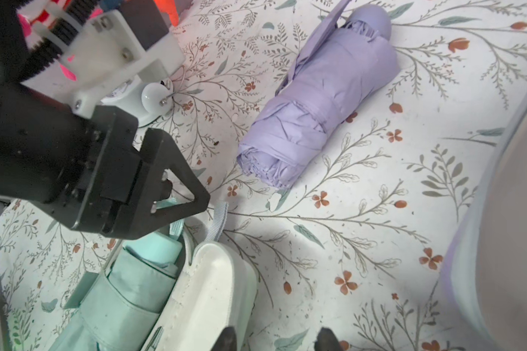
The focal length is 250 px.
1. Verify: width of the lilac umbrella seen at 345,64 > 0.03 meters?
[A] Yes [B] No
A
2. How long would the lilac umbrella seen at 345,64 be if I held it up to a ruler?
[A] 0.559 meters [B] 0.172 meters [C] 0.310 meters [D] 1.009 meters
B
